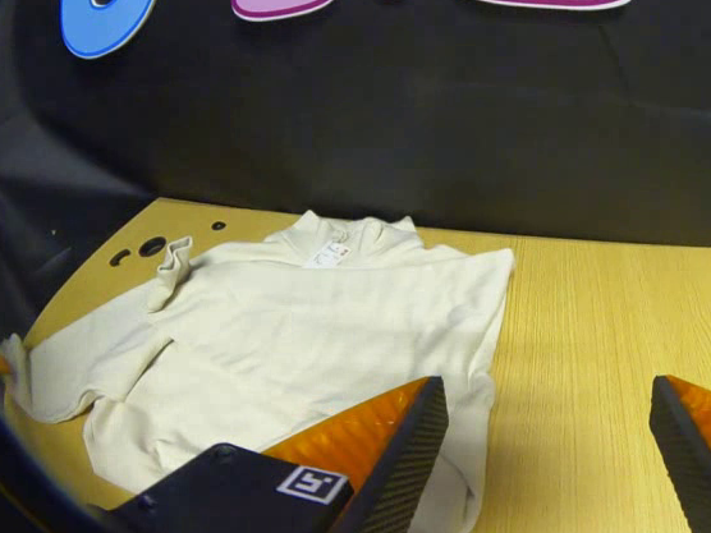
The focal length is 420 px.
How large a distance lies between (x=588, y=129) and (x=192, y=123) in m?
0.51

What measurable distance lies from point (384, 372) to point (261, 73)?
365 millimetres

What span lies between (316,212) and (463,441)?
43.7cm

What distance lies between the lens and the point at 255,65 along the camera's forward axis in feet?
1.30

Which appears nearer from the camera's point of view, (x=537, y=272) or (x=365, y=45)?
(x=365, y=45)

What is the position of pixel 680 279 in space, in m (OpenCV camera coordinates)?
(0.377, 0.030, 0.375)

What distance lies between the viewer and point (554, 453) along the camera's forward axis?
28.4cm

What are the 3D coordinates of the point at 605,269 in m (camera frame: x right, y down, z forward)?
(0.298, 0.010, 0.430)

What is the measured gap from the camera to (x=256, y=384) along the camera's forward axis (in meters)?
0.41

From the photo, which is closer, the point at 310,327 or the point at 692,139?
the point at 692,139

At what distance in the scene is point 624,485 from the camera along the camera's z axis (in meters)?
0.24

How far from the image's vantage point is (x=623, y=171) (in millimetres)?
352

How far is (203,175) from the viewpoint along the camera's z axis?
644 millimetres

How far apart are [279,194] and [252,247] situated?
96 millimetres

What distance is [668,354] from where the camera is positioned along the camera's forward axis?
31.2 cm

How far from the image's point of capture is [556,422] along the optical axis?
0.31 metres

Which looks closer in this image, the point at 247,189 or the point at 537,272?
the point at 537,272

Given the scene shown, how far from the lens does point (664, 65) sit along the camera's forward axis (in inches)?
9.29

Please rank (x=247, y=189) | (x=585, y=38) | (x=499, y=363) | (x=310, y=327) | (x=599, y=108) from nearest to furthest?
(x=585, y=38)
(x=599, y=108)
(x=499, y=363)
(x=310, y=327)
(x=247, y=189)

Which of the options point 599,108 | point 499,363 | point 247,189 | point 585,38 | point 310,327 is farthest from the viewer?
point 247,189

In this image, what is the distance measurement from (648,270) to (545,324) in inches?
6.51

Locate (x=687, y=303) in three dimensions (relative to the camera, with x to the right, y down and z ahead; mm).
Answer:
(359, 62, 347)

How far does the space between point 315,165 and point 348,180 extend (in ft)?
0.16
